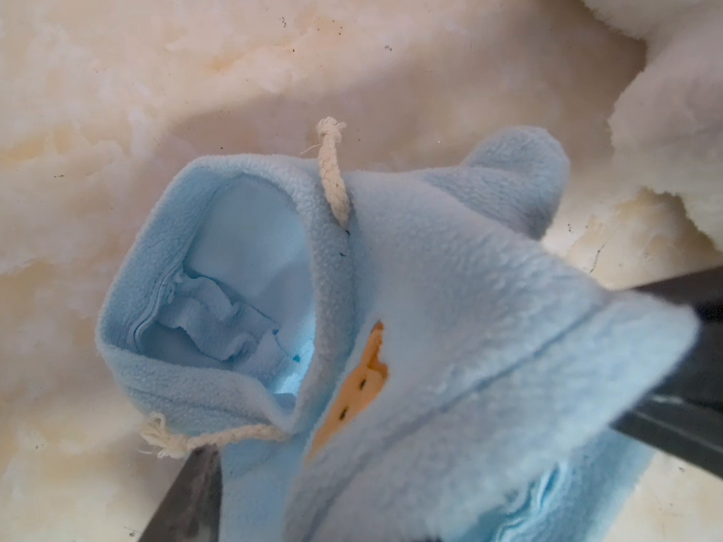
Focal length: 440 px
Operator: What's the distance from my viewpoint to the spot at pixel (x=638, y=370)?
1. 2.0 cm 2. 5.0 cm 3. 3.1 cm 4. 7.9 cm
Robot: 4
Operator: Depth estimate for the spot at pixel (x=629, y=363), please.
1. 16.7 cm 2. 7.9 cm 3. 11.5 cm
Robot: 2
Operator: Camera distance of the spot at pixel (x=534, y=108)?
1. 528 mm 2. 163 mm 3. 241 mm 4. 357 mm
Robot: 3
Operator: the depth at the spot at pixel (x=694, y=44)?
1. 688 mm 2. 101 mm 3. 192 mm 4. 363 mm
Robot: 3
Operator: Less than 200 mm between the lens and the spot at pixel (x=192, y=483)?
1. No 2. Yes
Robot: 2
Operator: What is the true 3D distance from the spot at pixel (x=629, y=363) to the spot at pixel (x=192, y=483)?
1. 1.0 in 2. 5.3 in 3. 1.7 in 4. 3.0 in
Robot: 4
